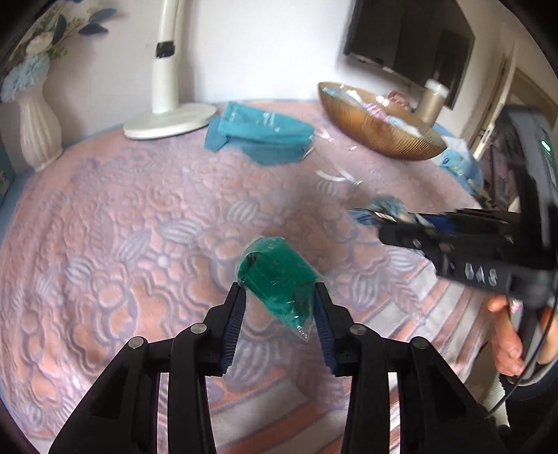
Looking through the camera, the white desk lamp at pixel (167, 119) is about 25.7 cm away.
The 3D distance between point (170, 82) and the teal drawstring bag at pixel (262, 136) comes to 20.6 cm.
The distance between the lens and the teal drawstring bag at pixel (262, 136) is 23.2 cm.
The camera is separated from point (99, 192) by 16.7 cm.
distance from the white desk lamp at pixel (167, 119) to point (273, 139) is roughly 16.9 cm
